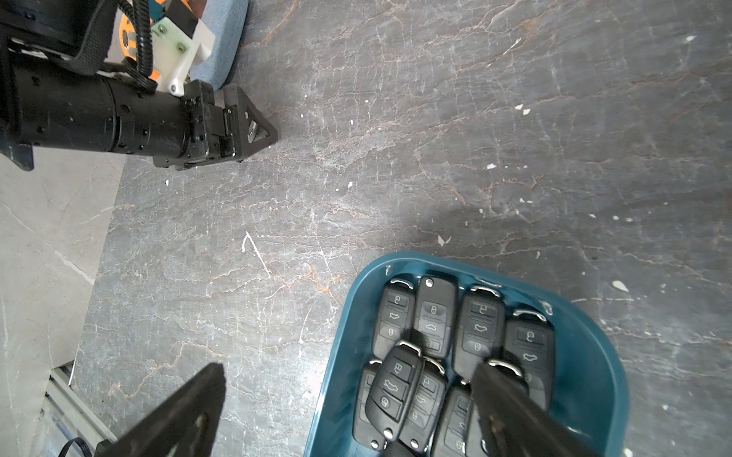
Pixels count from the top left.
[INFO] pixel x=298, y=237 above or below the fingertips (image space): Above.
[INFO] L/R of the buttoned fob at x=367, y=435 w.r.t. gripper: Right.
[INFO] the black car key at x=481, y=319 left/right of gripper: Right.
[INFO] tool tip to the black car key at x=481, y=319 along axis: 9.0 cm.
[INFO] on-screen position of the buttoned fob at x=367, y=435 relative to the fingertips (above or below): Below.
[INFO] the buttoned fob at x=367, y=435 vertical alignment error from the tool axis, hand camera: Down 16.6 cm.
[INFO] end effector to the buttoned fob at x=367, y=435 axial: 6.4 cm.
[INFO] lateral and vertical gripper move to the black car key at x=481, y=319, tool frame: Right 10.1 cm, down 6.3 cm.
